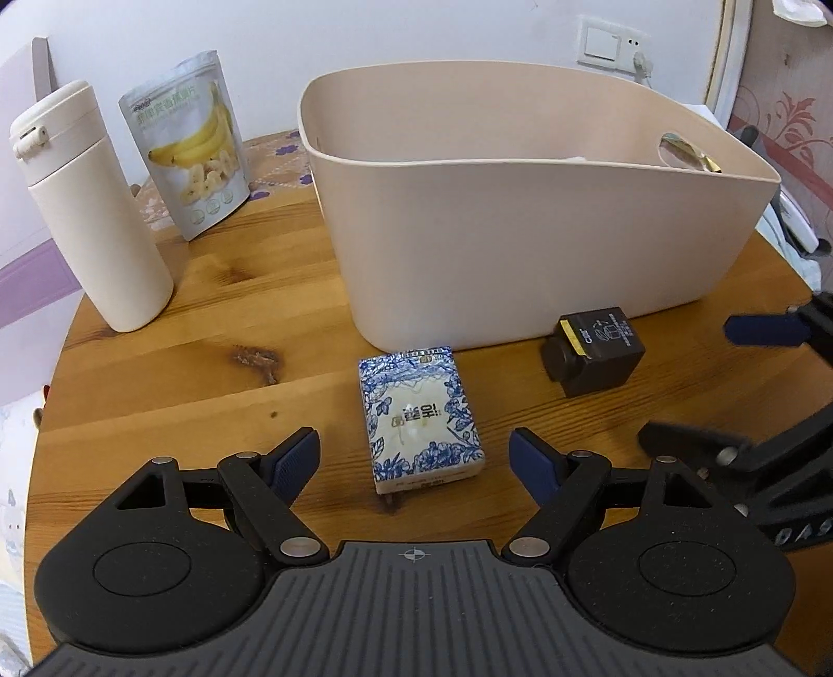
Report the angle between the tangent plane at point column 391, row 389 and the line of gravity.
89 degrees

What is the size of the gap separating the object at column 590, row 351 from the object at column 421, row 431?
0.051 m

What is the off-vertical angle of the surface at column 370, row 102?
4 degrees

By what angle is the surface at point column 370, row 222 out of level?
86 degrees

